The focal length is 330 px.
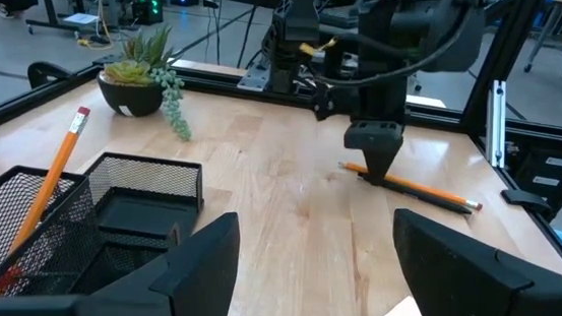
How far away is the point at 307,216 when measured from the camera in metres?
0.361

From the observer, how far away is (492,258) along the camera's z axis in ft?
0.228

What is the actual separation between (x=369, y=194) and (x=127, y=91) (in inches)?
14.78

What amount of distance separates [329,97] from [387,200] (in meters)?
0.144

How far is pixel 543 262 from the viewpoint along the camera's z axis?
33.4cm

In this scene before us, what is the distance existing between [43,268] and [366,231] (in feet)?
0.921

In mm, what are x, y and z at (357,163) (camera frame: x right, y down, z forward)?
(109, 7, 470)

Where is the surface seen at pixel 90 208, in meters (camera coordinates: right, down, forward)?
(-0.136, 0.036, 0.234)

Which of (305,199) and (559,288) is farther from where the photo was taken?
(305,199)

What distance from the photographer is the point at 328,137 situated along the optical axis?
0.530 m

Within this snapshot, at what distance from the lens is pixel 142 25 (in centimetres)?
437.5

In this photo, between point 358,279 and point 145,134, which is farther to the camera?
point 145,134

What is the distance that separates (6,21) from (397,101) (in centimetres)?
586.7

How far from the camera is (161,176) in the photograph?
348mm

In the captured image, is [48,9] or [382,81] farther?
[48,9]

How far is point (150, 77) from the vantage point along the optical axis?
50.6 centimetres

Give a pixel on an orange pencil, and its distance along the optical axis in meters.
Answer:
(57,176), 0.212 meters

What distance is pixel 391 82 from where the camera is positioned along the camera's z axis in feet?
1.147
